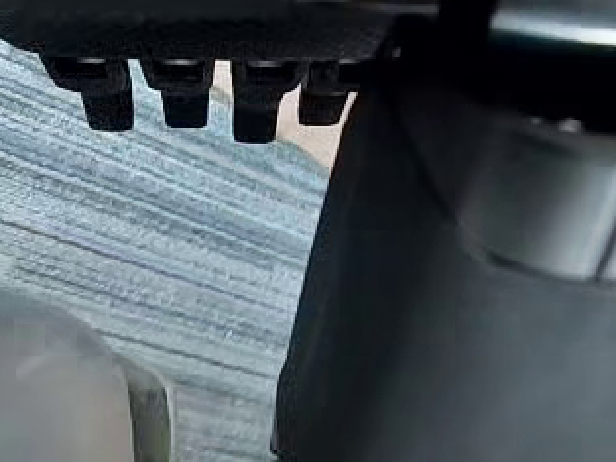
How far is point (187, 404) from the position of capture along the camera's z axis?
531 millimetres

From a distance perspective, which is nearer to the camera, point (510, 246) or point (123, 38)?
point (510, 246)

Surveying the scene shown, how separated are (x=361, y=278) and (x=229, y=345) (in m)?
0.531

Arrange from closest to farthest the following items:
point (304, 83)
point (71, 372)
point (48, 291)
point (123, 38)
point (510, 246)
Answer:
point (510, 246) < point (123, 38) < point (71, 372) < point (304, 83) < point (48, 291)

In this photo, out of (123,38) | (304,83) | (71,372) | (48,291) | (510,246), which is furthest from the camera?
(48,291)

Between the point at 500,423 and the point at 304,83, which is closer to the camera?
the point at 500,423

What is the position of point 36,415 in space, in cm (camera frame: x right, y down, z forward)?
(-4.1, 2.8, 8.4)

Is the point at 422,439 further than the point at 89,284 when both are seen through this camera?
No

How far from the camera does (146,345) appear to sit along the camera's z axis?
0.518m

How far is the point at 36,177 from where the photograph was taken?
1.603 feet

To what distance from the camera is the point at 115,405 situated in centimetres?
9.7

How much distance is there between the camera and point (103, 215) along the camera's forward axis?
517mm

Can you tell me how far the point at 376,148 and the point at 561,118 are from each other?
1.4cm

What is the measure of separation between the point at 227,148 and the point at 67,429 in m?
0.535

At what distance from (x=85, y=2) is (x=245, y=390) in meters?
0.544

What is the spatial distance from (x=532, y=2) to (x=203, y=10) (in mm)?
28

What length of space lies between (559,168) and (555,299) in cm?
1.0

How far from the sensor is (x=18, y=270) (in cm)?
46.7

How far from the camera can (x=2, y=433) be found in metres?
0.080

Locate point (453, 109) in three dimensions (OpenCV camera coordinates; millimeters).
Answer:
(11, -9, 46)

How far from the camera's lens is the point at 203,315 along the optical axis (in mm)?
556

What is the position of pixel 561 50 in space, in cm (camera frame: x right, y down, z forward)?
(1.9, -1.4, 4.8)

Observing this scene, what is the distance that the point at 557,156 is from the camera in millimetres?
42
